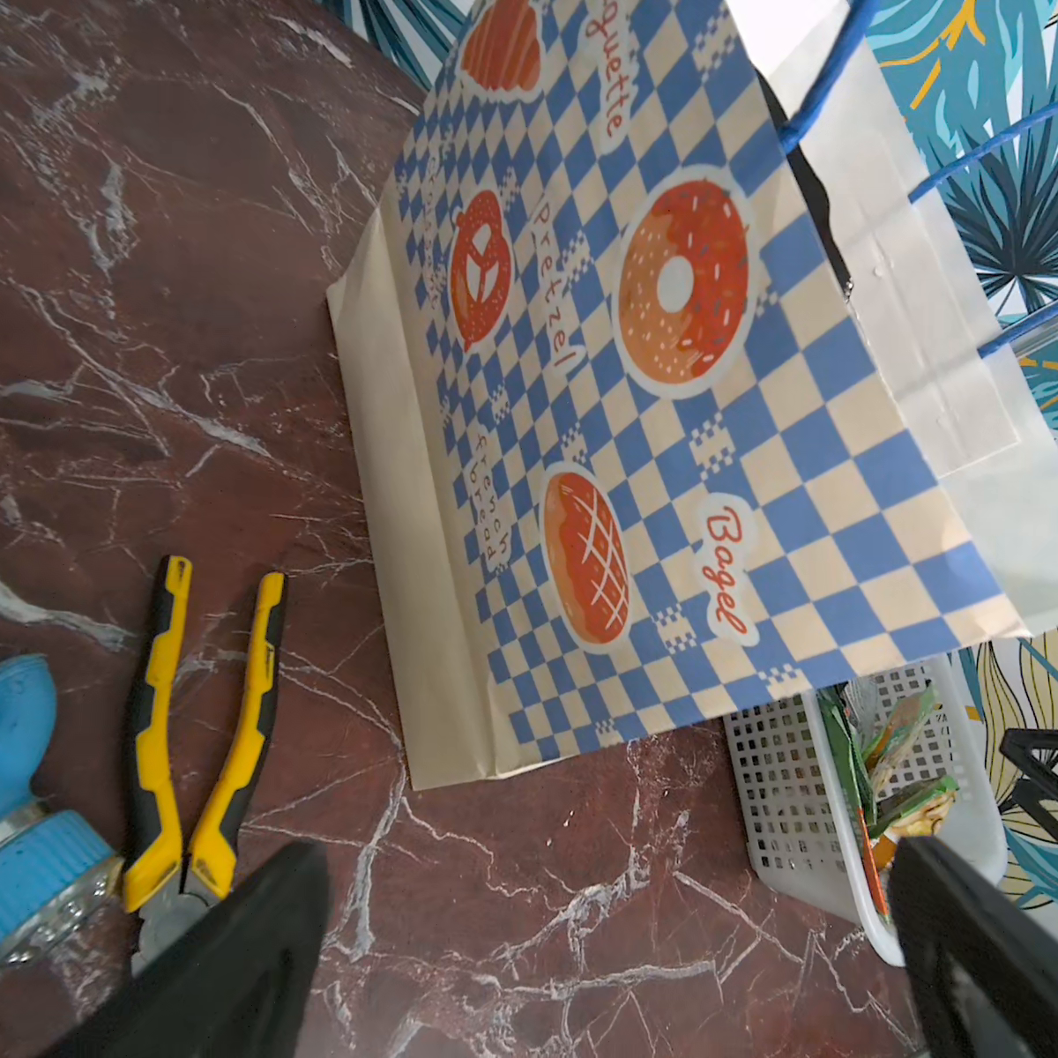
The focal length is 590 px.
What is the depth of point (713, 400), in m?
0.142
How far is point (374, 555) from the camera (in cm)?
32.6
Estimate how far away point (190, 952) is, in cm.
6.9
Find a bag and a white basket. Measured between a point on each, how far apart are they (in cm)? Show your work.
Bag: at (672, 523), depth ≈ 15.6 cm
White basket: at (807, 861), depth ≈ 38.9 cm
Difference in the image plane ≈ 23.6 cm
Depth difference = 38.9 − 15.6 = 23.3 cm
Straight-line distance = √(difference in the image plane² + depth difference²) = √(23.6² + 23.3²) = 33.2 cm
